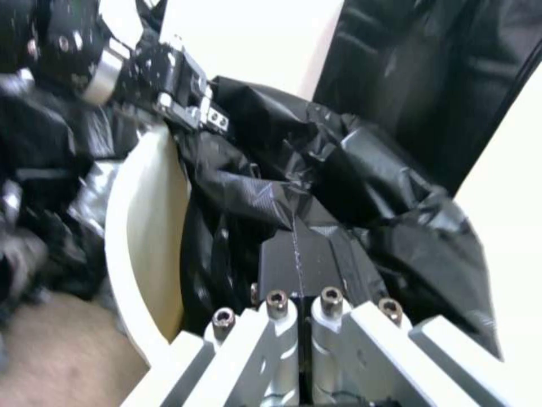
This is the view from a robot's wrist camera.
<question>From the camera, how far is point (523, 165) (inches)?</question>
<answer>14.9 inches</answer>
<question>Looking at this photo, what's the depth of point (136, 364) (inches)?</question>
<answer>20.0 inches</answer>
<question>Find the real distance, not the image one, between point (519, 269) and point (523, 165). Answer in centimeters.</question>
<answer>11.5 centimeters</answer>
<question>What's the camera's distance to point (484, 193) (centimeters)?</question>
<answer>40.7 centimeters</answer>
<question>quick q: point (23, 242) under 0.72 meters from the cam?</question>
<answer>yes</answer>
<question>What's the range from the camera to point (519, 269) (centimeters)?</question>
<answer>39.7 centimeters</answer>
